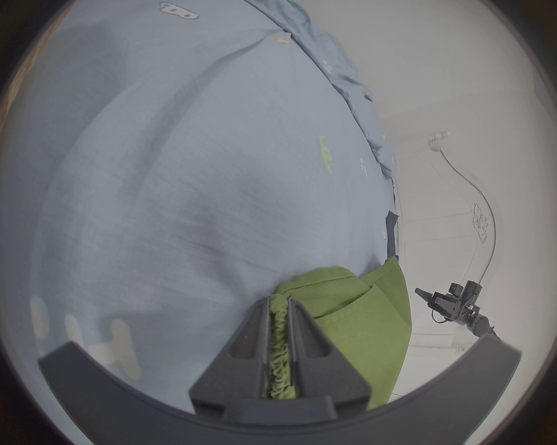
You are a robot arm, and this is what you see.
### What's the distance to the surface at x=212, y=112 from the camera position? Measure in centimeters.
7.0 cm.

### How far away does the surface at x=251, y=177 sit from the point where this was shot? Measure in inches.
3.4 in.

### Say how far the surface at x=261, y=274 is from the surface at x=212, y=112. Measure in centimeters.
9.7 cm.

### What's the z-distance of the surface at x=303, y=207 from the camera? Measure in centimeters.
11.7 cm.

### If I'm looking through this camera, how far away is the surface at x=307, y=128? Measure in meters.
0.143 m.

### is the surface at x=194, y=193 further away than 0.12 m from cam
No.

